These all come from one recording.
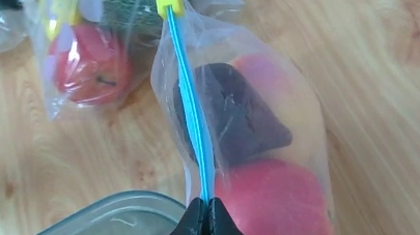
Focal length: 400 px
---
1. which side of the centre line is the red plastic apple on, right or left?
left
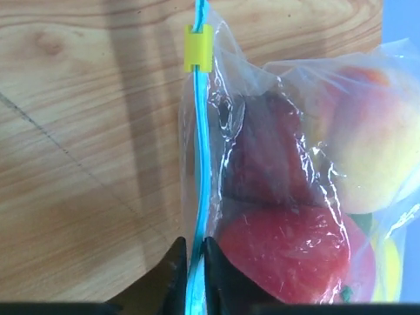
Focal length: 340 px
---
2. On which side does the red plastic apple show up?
right
